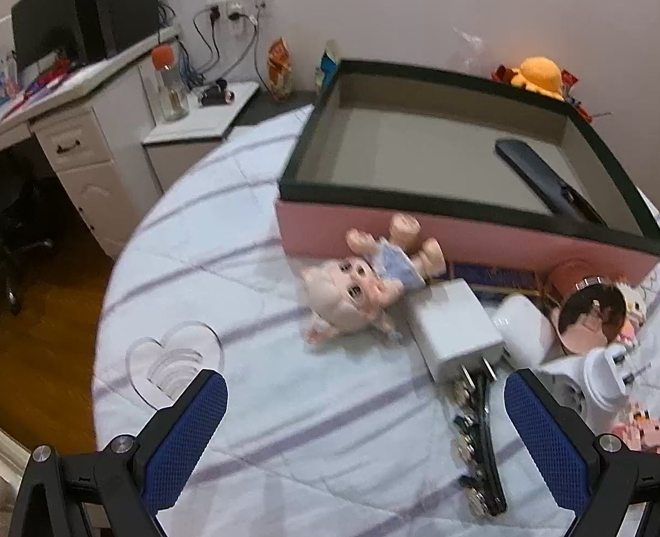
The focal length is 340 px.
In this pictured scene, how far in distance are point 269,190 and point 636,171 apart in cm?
176.7

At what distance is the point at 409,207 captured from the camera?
0.594ft

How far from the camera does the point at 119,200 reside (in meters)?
0.916

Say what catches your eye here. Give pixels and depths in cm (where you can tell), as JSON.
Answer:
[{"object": "black remote", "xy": [545, 176], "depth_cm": 25.6}, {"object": "white plug adapter", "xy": [608, 372], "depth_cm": 11.4}, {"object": "white charger", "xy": [455, 331], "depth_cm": 16.3}, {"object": "rose-gold round tin", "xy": [591, 315], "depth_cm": 14.9}, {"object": "pink doll", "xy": [360, 285], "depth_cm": 17.0}, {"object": "monitor", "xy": [72, 26]}]

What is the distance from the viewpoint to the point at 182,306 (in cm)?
19.9

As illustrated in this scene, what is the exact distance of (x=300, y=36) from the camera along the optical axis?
0.950 metres

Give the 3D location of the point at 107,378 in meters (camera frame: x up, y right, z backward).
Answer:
(-0.068, -0.143, -0.170)

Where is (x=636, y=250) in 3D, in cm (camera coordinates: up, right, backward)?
(1.4, 21.3, -16.1)

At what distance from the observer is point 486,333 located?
158 millimetres

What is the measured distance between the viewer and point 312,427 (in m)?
0.155

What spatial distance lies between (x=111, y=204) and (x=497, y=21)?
1408 mm

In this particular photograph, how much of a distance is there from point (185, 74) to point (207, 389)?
1.329 m

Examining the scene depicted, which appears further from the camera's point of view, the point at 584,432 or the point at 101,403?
the point at 101,403

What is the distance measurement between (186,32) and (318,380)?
4.314ft

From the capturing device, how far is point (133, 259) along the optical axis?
22.8 cm

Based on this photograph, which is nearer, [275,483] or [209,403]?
[209,403]

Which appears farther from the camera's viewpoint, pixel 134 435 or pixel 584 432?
pixel 134 435

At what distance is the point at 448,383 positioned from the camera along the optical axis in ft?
0.546
